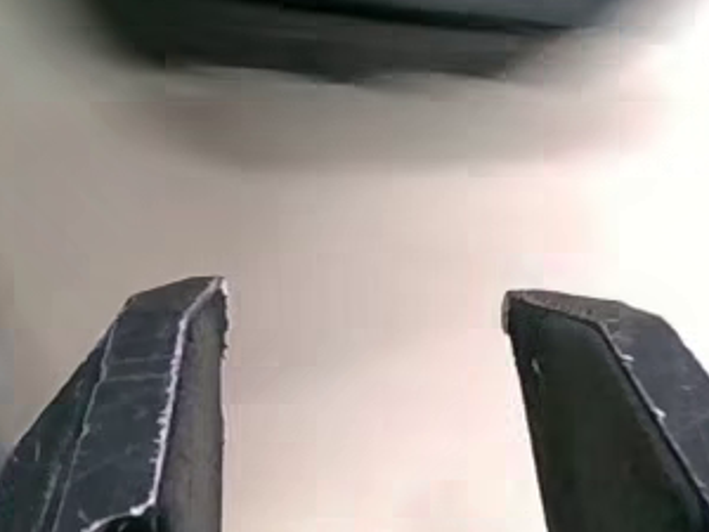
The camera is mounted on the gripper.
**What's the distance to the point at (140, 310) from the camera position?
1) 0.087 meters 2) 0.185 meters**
1

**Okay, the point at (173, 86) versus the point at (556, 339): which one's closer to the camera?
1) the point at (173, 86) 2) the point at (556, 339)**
2

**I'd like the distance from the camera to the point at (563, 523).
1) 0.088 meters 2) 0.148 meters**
1

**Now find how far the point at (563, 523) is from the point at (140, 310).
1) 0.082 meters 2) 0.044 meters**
2

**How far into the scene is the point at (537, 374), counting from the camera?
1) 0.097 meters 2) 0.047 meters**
1

